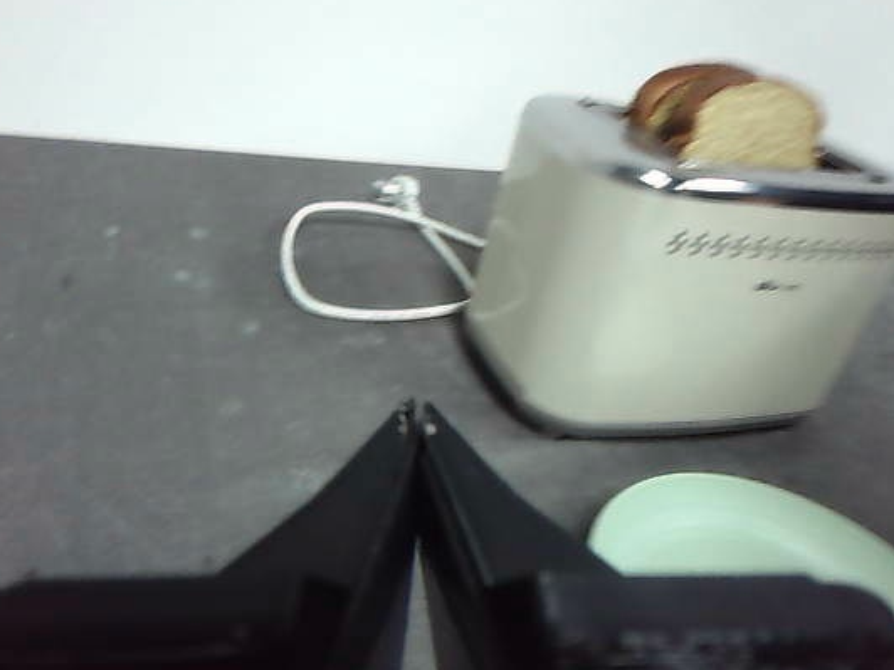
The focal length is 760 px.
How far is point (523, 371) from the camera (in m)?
0.47
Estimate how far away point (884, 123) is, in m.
1.10
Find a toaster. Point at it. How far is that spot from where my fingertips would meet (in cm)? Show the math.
Where the fingertips would meet: at (415, 428), depth ~ 13.3 cm
Toaster: at (659, 294), depth ~ 42.1 cm
Ahead = object depth - fingertip depth = 42.1 - 13.3 = 28.8 cm
Right of the fingertips ~ 13.5 cm
Down from the fingertips ~ -1.6 cm
Total distance = sqrt(ahead**2 + right**2 + down**2) = sqrt(28.8**2 + 13.5**2 + (-1.6)**2) = 31.8 cm
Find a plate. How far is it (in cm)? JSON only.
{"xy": [684, 521], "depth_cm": 42.2}
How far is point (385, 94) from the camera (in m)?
0.84
